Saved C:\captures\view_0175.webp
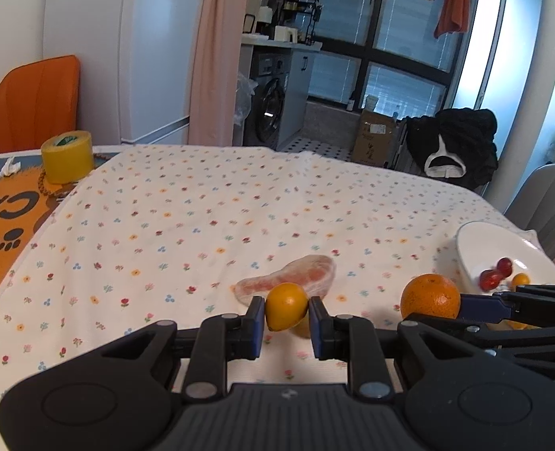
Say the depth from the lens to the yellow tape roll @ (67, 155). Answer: about 31.2 centimeters
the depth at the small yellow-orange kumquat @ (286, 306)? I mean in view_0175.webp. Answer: about 13.8 centimeters
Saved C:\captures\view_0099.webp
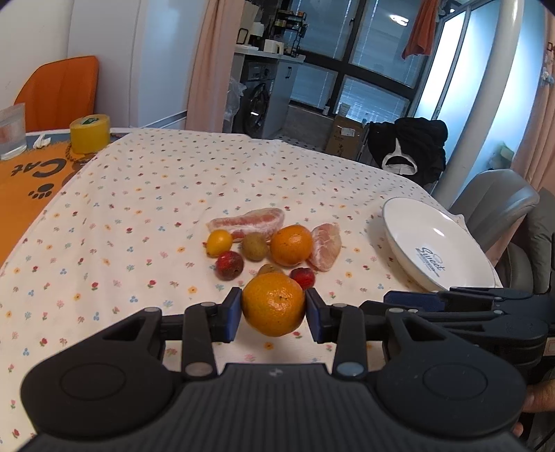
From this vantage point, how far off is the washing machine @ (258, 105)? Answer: about 181.1 centimeters
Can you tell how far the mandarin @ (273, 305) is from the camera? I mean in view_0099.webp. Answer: about 13.2 centimeters
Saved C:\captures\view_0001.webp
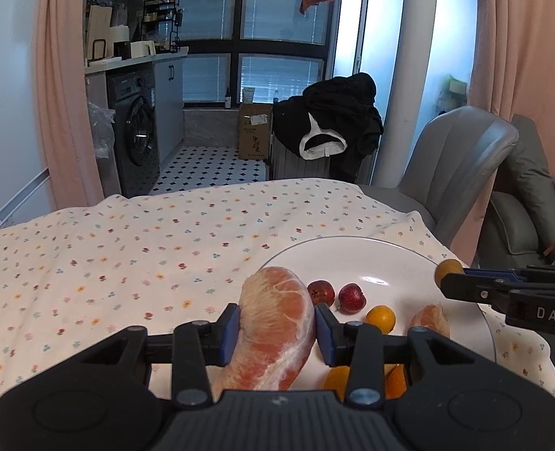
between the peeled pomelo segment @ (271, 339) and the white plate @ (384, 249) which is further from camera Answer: the white plate
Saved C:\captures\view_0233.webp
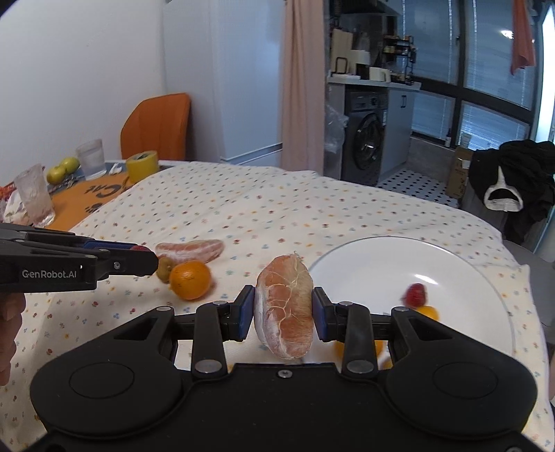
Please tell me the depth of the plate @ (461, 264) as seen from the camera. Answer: about 23.2 centimeters
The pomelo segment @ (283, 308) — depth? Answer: about 11.8 centimeters
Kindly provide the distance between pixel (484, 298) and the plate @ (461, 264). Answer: about 4.7 centimeters
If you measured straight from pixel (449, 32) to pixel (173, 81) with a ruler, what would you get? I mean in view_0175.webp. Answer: about 186.8 centimeters
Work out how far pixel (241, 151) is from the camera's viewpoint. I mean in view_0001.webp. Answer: about 238.4 centimeters
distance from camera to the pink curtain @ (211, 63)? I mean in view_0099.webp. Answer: about 98.3 centimeters
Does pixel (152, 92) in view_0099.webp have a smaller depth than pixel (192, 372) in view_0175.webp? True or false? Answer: false
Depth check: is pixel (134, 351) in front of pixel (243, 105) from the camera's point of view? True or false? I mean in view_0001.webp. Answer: true
